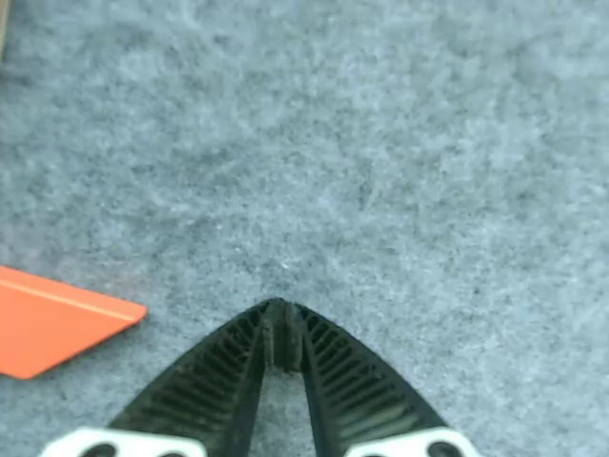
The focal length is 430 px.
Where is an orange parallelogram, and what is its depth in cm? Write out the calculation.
Position in the image: (51, 319)
Endpoints: (52, 365), (73, 286)
Apparent size = √((73 - 52)² + (365 - 286)²) = 82 px
Actual size ≈ 2.0 cm
Distance from the camera = focal length · actual size / apparent size = 430 · 2.0 / 82 = 10.5 cm
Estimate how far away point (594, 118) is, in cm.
10.7
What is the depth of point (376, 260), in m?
0.114
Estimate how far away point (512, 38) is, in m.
0.104
